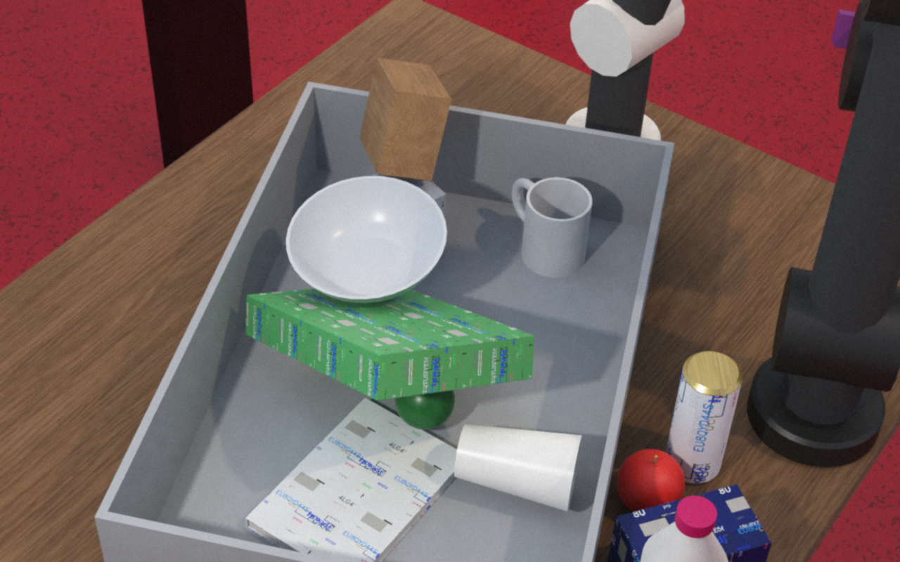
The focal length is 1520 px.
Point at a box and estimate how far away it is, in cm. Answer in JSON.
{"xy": [391, 342], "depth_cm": 130.9}
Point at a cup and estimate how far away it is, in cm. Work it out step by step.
Pixel: (520, 462)
Edge pixels: (457, 450), (575, 473)
Size in pixels = sqrt((575 - 457)**2 + (473 - 450)**2) = 120 px
True size ~ 10.8 cm
Distance from the camera = focal length * true size / size in pixels = 1520 * 10.8 / 120 = 136.8 cm
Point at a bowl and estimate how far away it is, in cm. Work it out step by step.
Pixel: (366, 239)
Edge pixels: (286, 239), (445, 239)
Size in pixels = 445 - 286 = 159 px
True size ~ 15.4 cm
Distance from the camera = focal length * true size / size in pixels = 1520 * 15.4 / 159 = 147.2 cm
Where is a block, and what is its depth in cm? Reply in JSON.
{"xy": [404, 119], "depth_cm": 152.0}
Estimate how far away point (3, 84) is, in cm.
303.1
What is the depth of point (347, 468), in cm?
140.7
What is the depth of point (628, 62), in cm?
159.9
